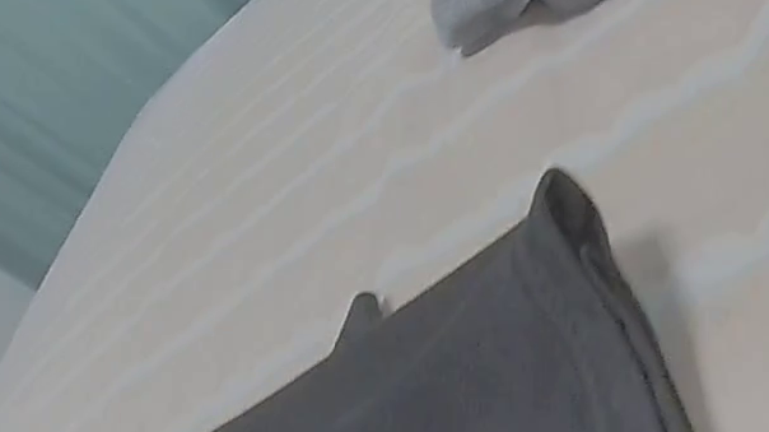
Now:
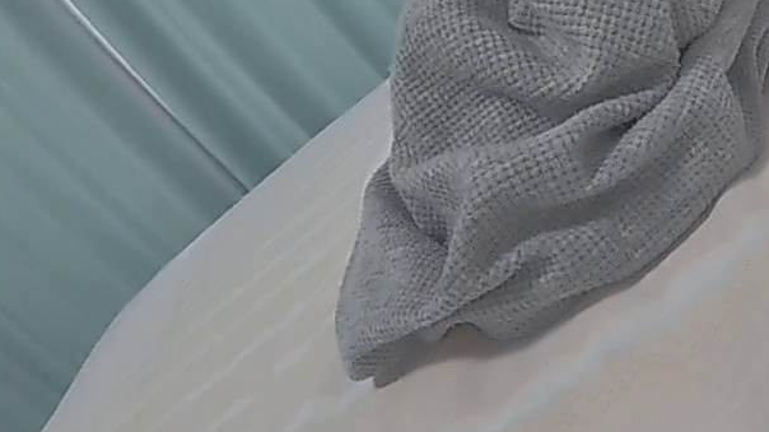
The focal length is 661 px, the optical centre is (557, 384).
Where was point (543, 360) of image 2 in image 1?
[601, 14]
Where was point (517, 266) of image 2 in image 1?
out of view
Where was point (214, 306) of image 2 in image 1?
[273, 63]
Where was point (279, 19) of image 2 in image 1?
out of view
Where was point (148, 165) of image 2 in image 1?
out of view
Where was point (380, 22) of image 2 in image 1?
out of view
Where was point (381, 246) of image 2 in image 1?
out of view
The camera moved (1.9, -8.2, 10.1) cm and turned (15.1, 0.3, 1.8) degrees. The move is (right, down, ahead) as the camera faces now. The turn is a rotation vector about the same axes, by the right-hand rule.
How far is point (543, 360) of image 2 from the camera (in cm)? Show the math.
In image 1: (601, 14)
Lens distortion: too large to triangulate
Depth by eye ≈ 20.7 cm
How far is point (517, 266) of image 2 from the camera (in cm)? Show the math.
In image 1: out of view, so can't triangulate
Depth by eye ≈ 19.3 cm
